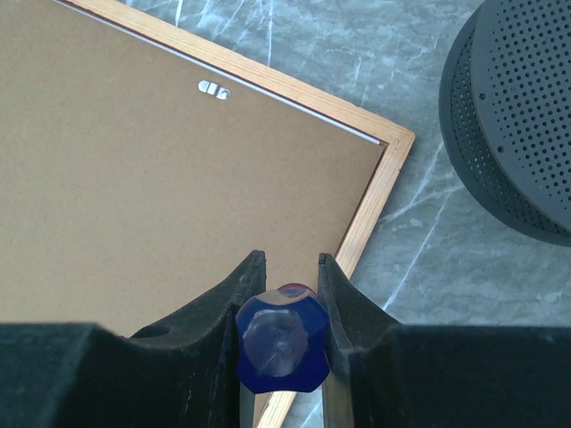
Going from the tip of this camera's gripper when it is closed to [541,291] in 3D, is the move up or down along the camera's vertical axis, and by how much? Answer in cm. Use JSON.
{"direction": "down", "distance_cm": 3.5}

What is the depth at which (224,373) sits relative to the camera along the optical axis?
0.246 feet

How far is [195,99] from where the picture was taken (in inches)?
10.89

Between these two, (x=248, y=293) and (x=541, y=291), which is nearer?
(x=248, y=293)

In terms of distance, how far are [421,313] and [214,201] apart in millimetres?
164

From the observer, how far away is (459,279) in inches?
10.34

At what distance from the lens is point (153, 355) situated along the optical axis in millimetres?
44

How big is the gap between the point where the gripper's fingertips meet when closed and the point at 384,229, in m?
0.138

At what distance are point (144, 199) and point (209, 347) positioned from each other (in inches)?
9.21

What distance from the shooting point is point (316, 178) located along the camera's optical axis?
0.265 meters

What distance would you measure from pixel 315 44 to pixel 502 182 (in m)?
0.164

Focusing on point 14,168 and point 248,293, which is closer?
point 248,293

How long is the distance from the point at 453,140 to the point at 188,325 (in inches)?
9.45

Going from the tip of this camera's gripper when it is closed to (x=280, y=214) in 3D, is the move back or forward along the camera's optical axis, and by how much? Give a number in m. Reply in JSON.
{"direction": "forward", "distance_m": 0.118}

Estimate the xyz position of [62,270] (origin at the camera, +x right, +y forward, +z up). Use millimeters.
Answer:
(-159, 285, -40)

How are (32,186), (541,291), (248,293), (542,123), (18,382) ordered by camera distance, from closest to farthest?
(18,382)
(248,293)
(542,123)
(541,291)
(32,186)

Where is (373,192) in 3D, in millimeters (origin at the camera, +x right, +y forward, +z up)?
(58, 253, 14)

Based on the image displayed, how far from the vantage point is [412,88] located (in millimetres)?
269

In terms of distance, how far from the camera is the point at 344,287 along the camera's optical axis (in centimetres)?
10.4

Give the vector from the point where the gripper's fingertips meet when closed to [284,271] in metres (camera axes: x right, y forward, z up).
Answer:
(-0.003, 0.116, -0.021)

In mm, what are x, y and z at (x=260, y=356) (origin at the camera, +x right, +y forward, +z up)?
(-6, 87, -32)

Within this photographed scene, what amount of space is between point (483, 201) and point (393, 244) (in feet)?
0.223

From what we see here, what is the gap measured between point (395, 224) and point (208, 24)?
0.657 ft

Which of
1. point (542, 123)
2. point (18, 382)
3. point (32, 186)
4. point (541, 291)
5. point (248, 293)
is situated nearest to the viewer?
point (18, 382)

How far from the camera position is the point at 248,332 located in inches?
3.40

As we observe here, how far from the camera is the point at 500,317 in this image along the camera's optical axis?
0.849ft
